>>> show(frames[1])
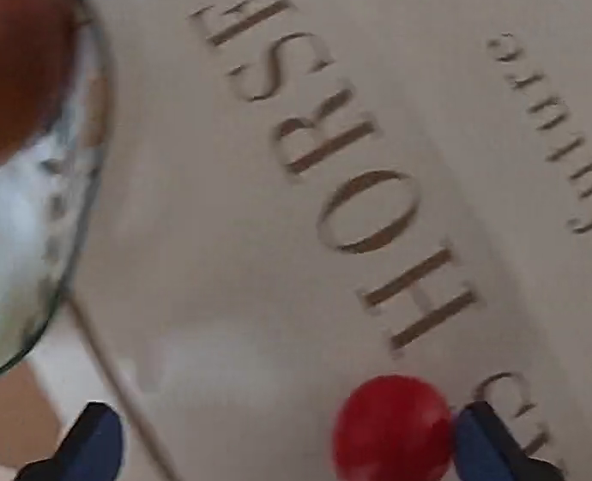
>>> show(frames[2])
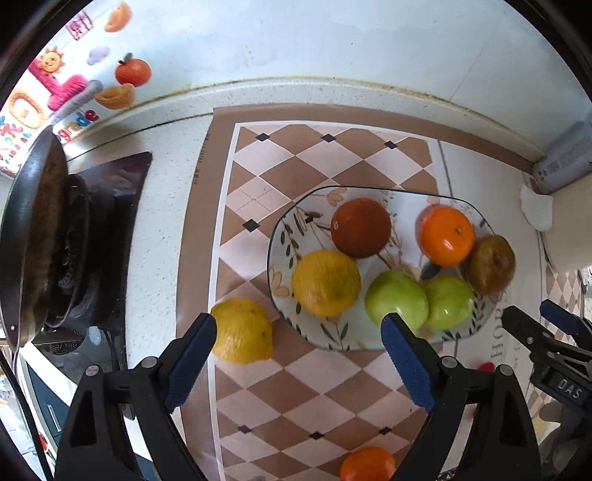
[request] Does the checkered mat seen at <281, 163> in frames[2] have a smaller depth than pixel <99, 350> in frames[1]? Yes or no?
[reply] no
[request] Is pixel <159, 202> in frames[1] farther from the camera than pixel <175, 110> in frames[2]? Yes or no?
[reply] no
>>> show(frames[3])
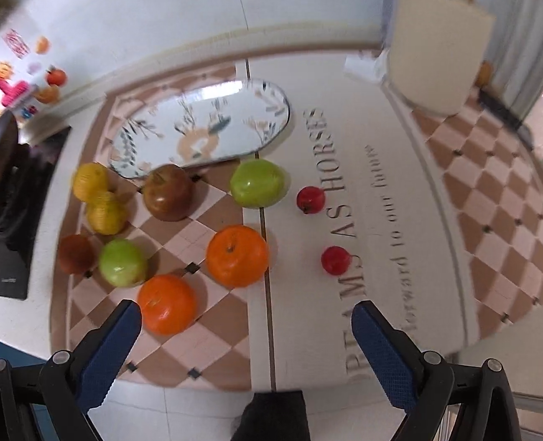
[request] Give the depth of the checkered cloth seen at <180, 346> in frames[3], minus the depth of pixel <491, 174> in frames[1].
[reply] 0.105 meters
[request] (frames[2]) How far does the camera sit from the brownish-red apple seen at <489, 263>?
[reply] 0.167 meters
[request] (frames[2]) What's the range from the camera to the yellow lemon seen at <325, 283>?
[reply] 0.171 meters
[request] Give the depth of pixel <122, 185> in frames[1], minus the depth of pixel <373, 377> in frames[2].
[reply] -0.062 meters
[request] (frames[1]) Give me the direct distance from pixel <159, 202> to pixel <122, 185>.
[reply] 0.013 meters
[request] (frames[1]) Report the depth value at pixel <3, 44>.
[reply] 0.099 meters
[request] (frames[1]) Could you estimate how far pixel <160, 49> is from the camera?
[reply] 0.153 meters
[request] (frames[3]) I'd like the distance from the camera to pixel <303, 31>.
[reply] 0.406 meters
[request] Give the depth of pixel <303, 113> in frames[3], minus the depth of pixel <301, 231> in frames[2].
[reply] 0.128 meters
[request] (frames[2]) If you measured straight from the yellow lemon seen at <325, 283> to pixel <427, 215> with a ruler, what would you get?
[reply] 0.135 meters
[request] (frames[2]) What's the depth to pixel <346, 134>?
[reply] 0.263 meters
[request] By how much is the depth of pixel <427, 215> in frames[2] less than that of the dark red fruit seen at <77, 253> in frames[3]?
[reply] 0.071 meters
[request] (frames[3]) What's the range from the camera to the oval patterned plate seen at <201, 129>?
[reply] 0.354 meters
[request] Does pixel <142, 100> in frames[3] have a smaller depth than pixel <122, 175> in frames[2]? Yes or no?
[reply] no
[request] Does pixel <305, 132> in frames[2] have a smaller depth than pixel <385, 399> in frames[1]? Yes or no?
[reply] no
